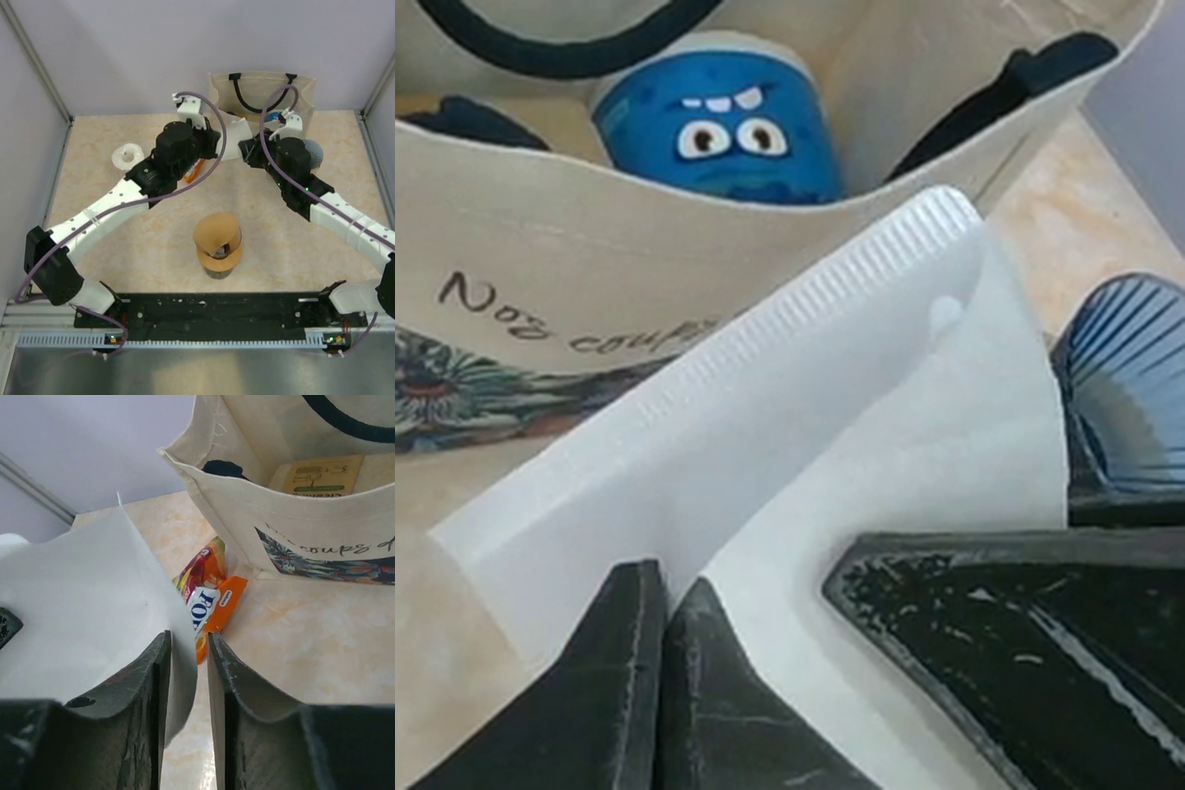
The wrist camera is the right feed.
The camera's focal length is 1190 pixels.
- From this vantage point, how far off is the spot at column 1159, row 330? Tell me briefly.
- Around 0.437 m.
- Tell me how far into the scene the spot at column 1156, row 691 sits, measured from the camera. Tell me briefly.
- 0.181 m from the camera.
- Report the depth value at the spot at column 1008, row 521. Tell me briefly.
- Somewhere near 0.193 m.
